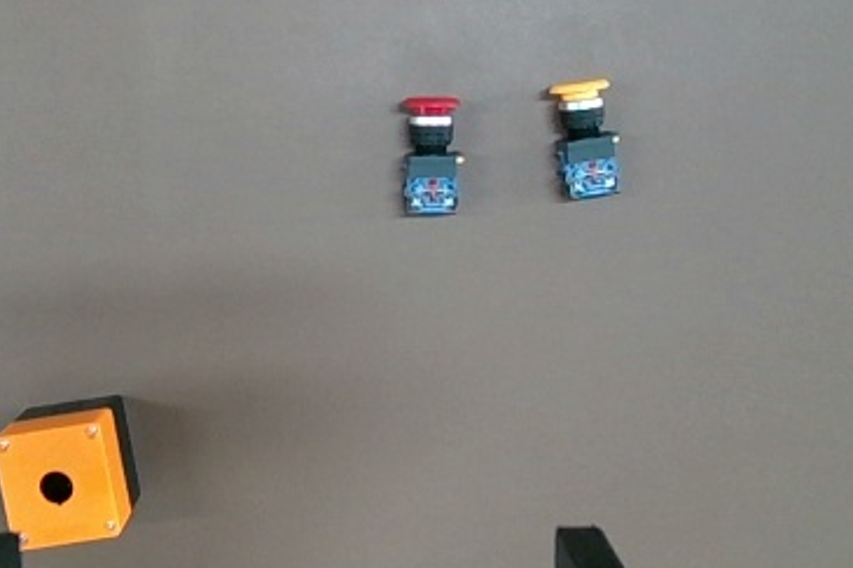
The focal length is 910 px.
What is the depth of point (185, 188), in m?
0.627
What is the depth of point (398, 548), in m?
0.655
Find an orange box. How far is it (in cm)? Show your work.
Pixel: (66, 468)
Endpoints: (0, 486), (131, 462)
Apparent span = √((131 − 0)² + (486 − 462)²) = 133 px
Real span ≈ 8.4 cm
Depth = focal length × real span ÷ apparent span = 910 × 8.4 ÷ 133 = 57.5 cm
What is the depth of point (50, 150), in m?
0.624
